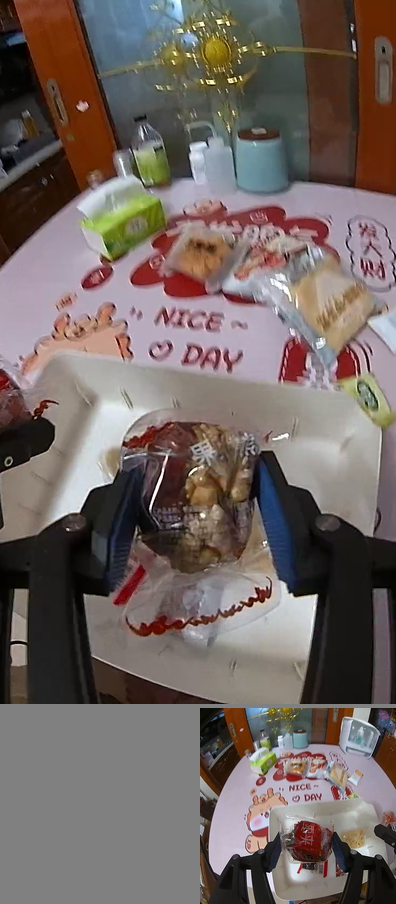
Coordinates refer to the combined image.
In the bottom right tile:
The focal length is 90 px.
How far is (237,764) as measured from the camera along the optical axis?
137.3 centimetres

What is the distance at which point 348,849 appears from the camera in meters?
0.071

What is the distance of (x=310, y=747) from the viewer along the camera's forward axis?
592mm

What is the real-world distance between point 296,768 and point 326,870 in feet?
1.368

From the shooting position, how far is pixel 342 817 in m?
0.304

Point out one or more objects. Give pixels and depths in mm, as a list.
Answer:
- white tray (367, 810): 248 mm
- pale cracker packet (353, 838): 237 mm
- red snack packet (307, 840): 88 mm

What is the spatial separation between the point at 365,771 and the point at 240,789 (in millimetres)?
736

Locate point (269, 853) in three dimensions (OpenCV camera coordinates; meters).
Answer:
(-0.027, 0.043, 0.074)

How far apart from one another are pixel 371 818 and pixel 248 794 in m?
0.514

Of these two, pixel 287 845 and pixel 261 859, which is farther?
pixel 287 845

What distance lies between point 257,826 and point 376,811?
499 millimetres

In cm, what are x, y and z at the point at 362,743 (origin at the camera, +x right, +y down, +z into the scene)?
(43.5, -44.9, 42.1)

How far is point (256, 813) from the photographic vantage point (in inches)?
13.48

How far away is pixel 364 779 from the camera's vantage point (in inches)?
15.79

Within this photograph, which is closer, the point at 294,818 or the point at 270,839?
the point at 270,839

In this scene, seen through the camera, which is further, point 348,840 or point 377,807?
point 377,807

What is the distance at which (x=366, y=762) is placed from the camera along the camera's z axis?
491 millimetres

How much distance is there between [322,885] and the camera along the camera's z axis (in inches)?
7.75
